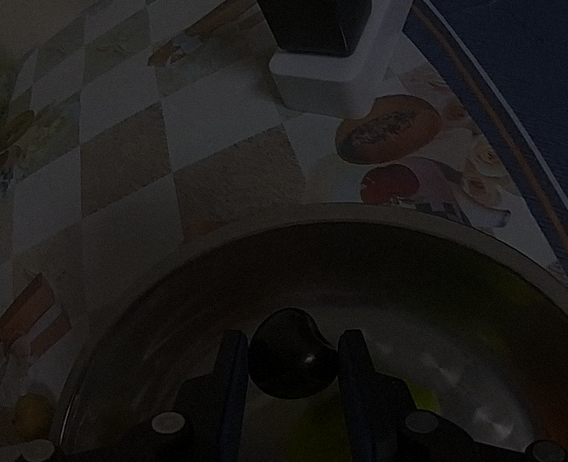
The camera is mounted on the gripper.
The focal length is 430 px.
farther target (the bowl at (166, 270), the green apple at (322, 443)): the bowl
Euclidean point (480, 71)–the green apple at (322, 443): 19 cm
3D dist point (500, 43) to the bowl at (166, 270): 21 cm
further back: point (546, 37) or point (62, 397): point (546, 37)
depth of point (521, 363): 13 cm
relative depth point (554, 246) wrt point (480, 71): -4 cm
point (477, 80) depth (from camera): 19 cm
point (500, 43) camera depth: 20 cm
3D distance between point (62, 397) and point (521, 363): 19 cm
